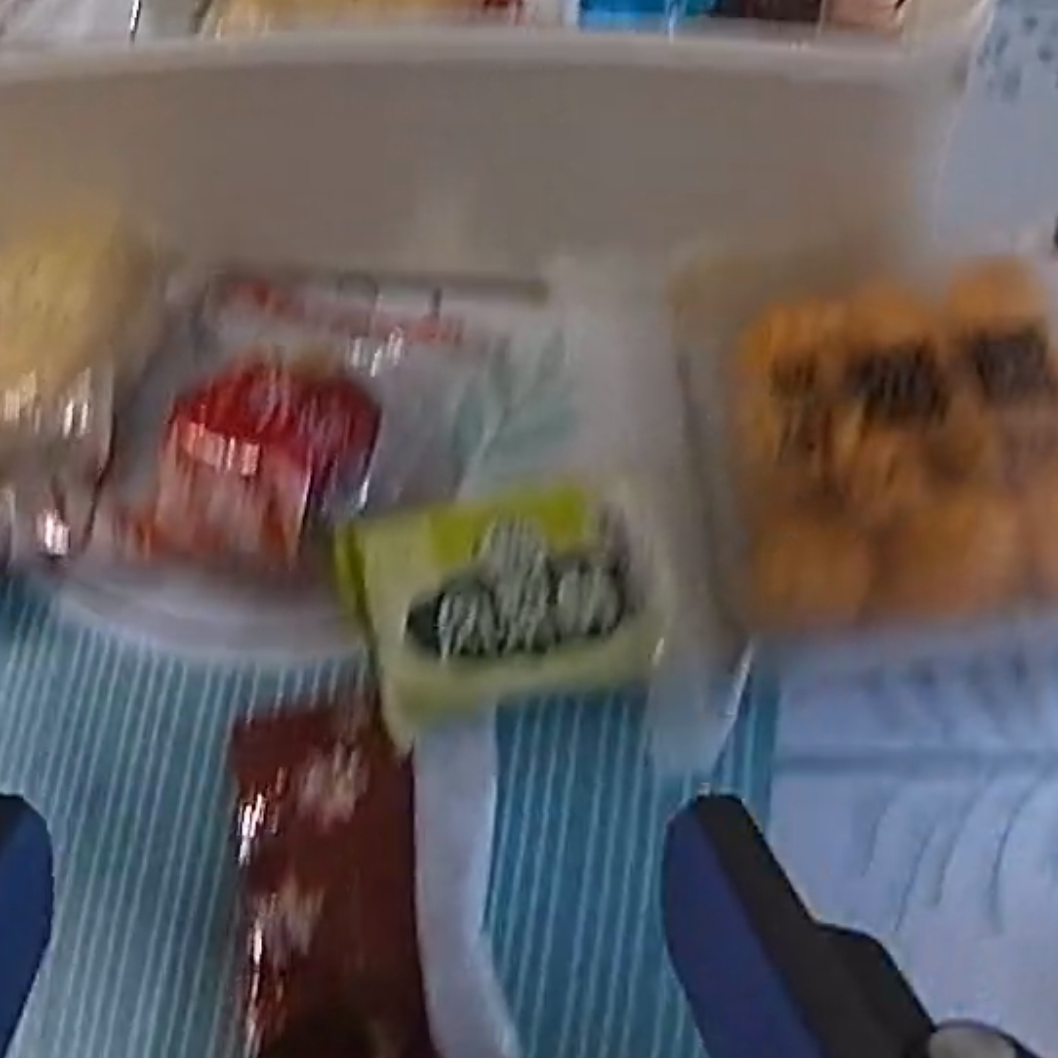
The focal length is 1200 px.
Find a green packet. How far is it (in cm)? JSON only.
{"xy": [529, 590], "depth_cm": 22.4}
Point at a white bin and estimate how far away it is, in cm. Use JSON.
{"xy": [444, 149], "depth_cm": 23.0}
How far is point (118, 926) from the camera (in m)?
0.23
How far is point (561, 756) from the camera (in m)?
0.23
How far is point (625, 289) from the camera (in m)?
0.23
